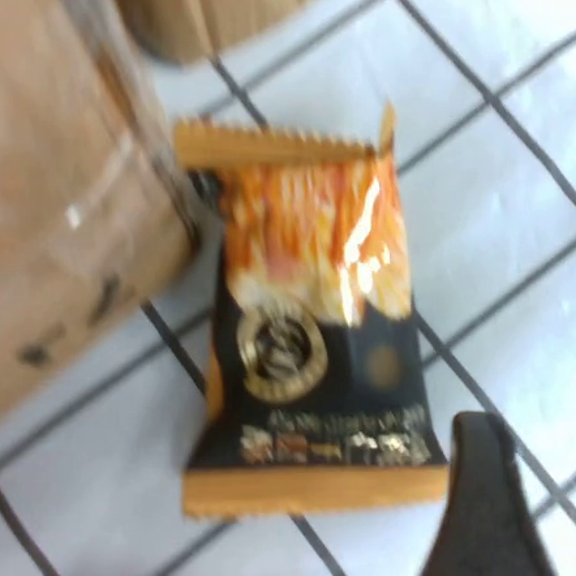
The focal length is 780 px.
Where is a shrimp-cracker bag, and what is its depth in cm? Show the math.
Pixel: (319, 426)
Edge pixels: (293, 135), (316, 510)
Apparent size = sqrt((316 - 293)**2 + (510 - 135)**2) = 376 px
Real size ~ 8.0 cm
Distance = focal length * real size / apparent size = 780 * 8.0 / 376 = 16.6 cm
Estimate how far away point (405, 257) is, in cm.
17.3
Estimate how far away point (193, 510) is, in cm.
16.9
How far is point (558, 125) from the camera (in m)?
0.203
